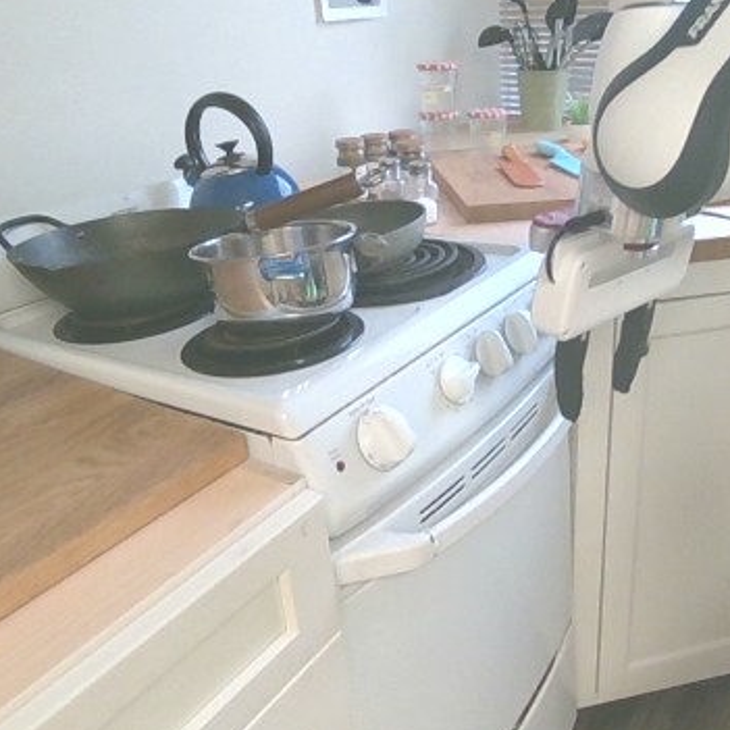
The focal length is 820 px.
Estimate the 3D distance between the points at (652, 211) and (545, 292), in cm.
14.0
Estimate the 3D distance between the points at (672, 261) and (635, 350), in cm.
9.3
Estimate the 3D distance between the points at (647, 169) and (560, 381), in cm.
26.4
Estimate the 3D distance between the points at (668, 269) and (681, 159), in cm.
26.4
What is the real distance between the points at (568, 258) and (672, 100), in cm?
17.1
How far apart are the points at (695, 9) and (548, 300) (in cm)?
25.1
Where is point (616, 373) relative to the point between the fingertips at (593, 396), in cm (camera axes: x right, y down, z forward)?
2.7, -2.1, 2.5
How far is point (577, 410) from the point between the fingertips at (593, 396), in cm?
4.7
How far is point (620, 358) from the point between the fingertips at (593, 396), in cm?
4.9
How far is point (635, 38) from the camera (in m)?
0.62
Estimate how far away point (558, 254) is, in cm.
65.1
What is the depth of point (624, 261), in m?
0.71
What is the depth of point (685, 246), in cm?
77.3
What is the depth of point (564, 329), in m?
0.67
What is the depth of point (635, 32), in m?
0.62
